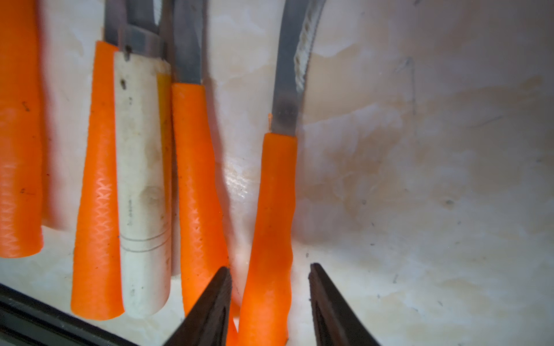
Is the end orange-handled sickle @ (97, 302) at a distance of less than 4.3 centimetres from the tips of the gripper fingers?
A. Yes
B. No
B
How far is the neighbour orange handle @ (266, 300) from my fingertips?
0.6 inches
